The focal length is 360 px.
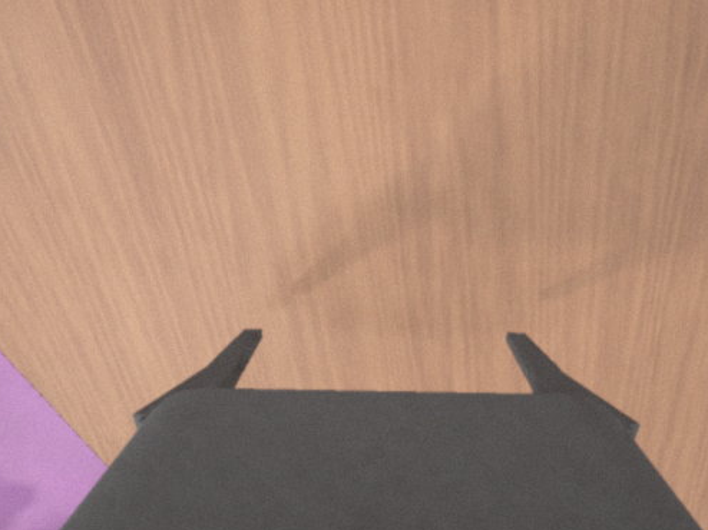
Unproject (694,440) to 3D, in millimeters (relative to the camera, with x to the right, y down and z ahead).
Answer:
(174, 89, 173)

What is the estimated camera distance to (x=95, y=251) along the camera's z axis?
0.17 meters

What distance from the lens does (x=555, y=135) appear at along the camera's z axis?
128 mm

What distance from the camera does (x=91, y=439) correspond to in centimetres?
20.9

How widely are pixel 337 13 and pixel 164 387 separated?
188mm

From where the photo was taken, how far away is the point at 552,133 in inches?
5.04

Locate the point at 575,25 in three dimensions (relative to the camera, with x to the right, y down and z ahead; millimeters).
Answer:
(77, -83, 115)

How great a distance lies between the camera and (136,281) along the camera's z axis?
169mm

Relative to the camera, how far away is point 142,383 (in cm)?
19.1

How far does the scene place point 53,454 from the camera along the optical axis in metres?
0.21

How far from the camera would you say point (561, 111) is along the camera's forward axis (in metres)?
0.12

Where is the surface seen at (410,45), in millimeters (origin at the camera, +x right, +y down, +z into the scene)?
(21, -78, 123)

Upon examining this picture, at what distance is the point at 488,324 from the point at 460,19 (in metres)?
0.12

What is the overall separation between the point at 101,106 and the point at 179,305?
0.09 m

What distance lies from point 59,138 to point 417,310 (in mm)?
163

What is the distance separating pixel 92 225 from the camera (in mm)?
161
